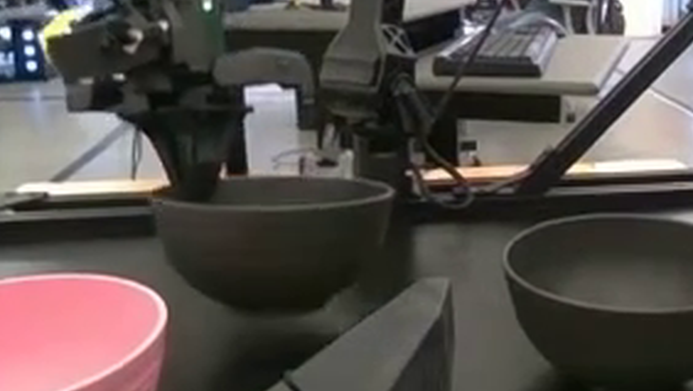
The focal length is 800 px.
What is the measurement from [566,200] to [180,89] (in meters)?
0.401

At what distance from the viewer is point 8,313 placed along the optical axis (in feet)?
1.585

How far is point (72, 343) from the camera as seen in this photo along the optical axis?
0.479 m

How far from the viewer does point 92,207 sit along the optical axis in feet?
2.765

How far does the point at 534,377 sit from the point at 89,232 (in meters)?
0.469

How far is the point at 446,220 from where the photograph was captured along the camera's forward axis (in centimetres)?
76.2

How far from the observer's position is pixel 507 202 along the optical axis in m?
0.773

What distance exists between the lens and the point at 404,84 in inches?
28.92

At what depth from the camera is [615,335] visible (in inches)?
14.89

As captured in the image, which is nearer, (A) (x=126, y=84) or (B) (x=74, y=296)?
(B) (x=74, y=296)

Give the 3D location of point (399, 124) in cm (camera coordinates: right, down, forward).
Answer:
(5.2, -6.6, 75.0)

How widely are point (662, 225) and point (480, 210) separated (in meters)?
0.285

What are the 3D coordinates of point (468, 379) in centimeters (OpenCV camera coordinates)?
(7.5, 11.2, 48.1)

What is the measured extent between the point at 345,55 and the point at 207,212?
0.866 feet

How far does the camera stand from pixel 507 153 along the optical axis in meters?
1.168

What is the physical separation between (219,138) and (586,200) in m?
0.383

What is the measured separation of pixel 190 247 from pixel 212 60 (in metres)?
0.124

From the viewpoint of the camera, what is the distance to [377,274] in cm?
64.9

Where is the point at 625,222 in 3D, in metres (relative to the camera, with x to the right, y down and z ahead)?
(0.187, 0.019, 0.511)
